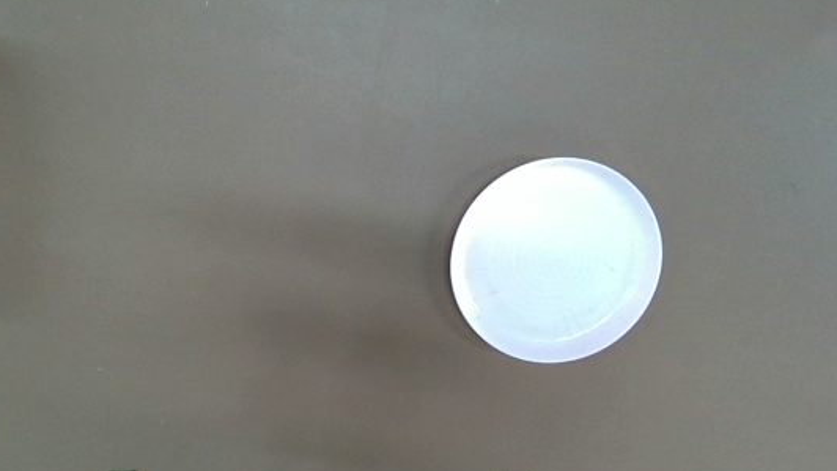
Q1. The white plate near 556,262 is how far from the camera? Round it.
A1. roughly 0.55 m

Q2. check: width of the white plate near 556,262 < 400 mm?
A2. yep

